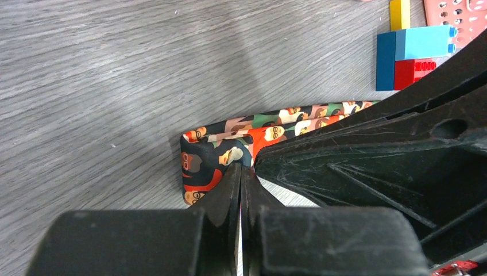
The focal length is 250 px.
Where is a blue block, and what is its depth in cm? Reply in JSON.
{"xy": [423, 42], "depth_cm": 25.7}
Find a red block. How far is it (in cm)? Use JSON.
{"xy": [411, 69], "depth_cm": 25.9}
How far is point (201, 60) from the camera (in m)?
0.15
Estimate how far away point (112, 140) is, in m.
0.12
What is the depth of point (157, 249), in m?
0.03
